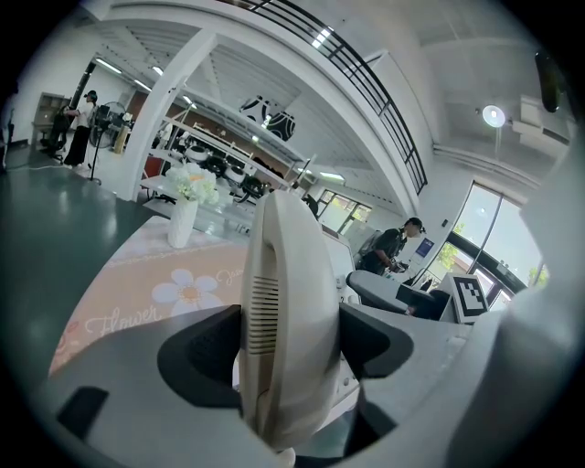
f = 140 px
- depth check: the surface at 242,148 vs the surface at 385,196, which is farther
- the surface at 242,148
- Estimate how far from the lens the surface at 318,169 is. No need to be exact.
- approx. 444 centimetres
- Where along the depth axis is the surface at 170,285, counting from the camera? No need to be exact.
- approx. 27 centimetres
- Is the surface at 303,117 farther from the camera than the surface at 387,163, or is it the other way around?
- the surface at 303,117
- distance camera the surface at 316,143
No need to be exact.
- approx. 314 centimetres
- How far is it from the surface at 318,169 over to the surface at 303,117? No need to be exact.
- approx. 227 centimetres
